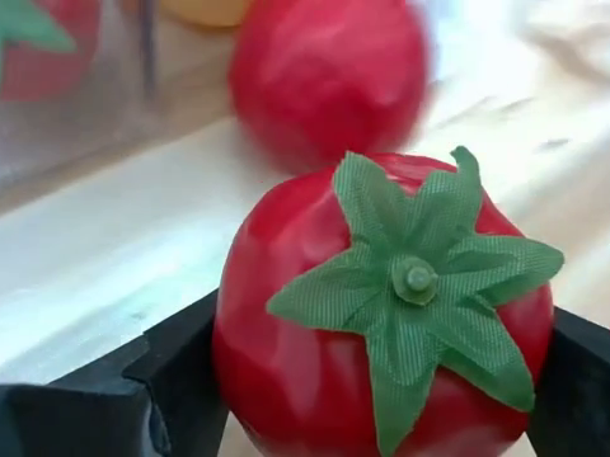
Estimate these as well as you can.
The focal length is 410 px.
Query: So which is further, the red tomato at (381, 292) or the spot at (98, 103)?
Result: The spot at (98, 103).
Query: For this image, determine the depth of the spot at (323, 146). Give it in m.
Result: 0.121 m.
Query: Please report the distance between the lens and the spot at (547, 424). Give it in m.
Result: 0.078 m.
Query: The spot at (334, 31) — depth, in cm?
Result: 11.1 cm.
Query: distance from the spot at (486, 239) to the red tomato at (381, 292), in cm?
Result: 2.0 cm.
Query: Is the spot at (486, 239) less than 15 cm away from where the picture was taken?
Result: Yes.
